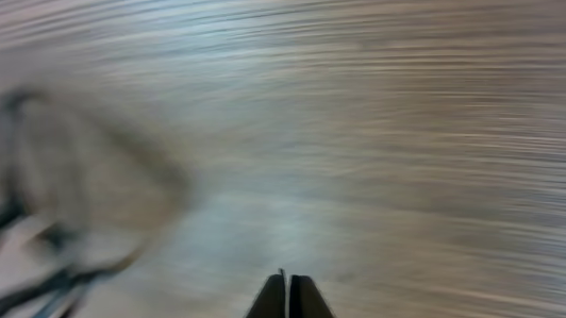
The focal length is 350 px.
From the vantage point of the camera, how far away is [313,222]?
157 millimetres

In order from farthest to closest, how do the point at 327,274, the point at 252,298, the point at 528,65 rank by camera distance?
1. the point at 252,298
2. the point at 327,274
3. the point at 528,65

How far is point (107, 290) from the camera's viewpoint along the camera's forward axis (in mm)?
261

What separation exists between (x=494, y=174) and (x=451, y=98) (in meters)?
0.031

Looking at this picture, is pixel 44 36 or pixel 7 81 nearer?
pixel 44 36

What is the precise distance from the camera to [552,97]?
10.2 centimetres

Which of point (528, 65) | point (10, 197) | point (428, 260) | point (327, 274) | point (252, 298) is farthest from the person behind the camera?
point (10, 197)

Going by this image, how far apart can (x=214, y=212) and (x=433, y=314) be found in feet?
0.379

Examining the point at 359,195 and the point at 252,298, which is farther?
the point at 252,298

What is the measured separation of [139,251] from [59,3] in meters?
0.145

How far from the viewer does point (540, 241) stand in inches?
4.74

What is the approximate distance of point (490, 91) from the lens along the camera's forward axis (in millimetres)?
108

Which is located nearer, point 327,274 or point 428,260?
point 428,260

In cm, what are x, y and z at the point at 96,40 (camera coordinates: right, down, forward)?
(-8.8, -5.6, 16.6)

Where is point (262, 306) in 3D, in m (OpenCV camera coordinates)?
(-0.004, 0.031, 0.072)

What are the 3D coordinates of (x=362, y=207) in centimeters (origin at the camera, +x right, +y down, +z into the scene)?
(3.3, 2.1, 14.4)

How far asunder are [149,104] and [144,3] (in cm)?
4.5

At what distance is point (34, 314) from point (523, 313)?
411 millimetres

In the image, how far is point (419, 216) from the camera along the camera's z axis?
135mm

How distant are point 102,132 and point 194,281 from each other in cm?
10.2

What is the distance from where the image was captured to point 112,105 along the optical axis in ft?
0.586

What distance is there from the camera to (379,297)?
0.160m

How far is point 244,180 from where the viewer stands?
164 millimetres
